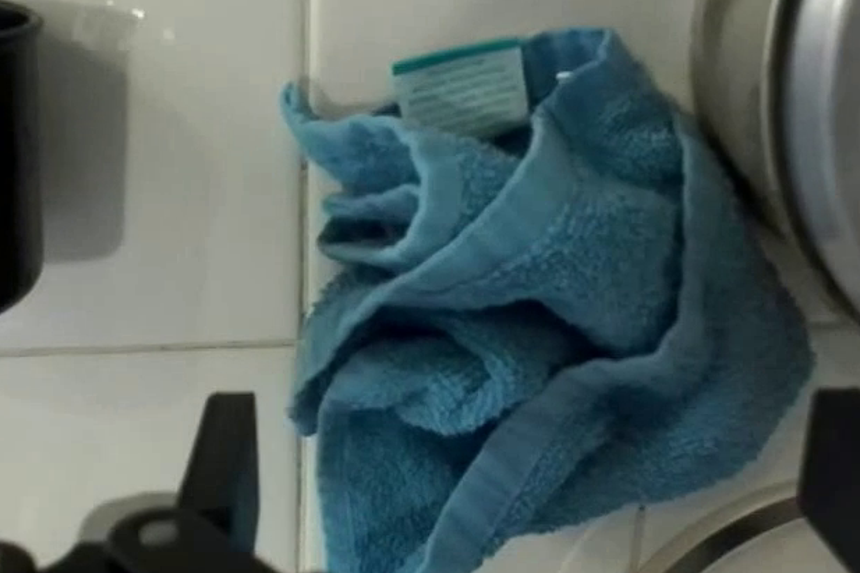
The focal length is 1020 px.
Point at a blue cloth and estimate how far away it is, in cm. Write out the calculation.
Location: (552, 356)
Edges: (299, 361), (756, 247)
Apparent span = √((756 − 299)² + (361 − 247)²) = 471 px
Real span ≈ 11.9 cm
Depth = focal length × real span ÷ apparent span = 1020 × 11.9 ÷ 471 = 25.8 cm
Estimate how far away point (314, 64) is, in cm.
26.3
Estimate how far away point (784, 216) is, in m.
0.234
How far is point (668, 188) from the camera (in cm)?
25.9
